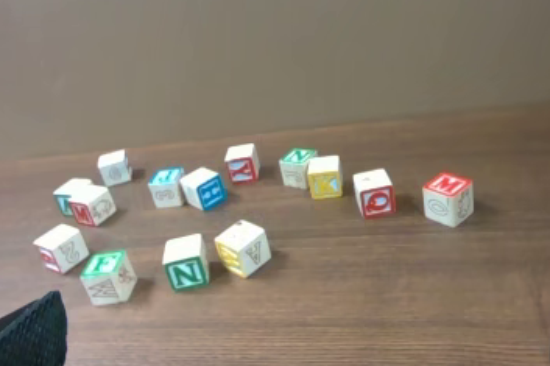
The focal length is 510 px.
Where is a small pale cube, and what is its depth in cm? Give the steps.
Location: (184, 253)
Endpoints: (179, 237), (192, 288)
Size in pixels = √((192 − 179)² + (288 − 237)²) = 53 px
Real size ≈ 4.1 cm
Distance from the camera = focal length × real size ÷ size in pixels = 510 × 4.1 ÷ 53 = 39.5 cm
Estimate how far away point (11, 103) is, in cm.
68.7
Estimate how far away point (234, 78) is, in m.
0.626
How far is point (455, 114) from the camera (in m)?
0.597
